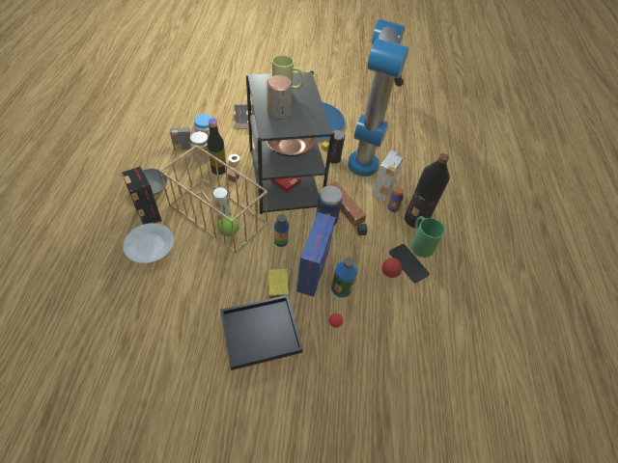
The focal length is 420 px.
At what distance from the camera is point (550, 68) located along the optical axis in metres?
2.250

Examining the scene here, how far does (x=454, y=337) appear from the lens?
1278 mm

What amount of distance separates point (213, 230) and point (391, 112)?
102.1cm

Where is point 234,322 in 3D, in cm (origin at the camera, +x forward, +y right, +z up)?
(124.9, -22.2, -27.1)

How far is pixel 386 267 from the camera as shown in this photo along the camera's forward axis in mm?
1351

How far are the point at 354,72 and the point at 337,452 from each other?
5.564 ft

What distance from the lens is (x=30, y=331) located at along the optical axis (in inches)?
46.91

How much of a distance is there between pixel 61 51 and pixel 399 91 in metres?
1.623

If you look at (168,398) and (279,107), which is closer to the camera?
(168,398)

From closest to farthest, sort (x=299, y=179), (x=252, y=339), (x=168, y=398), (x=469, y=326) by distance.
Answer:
(x=168, y=398)
(x=252, y=339)
(x=469, y=326)
(x=299, y=179)

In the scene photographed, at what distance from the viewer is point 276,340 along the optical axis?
4.020ft

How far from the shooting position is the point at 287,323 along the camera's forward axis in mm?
1260

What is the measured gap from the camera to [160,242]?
4.586ft

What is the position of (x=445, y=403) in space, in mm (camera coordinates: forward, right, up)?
(1157, 375, -473)

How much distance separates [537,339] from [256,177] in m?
1.090

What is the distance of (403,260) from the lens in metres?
1.421

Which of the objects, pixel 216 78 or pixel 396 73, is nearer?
pixel 396 73
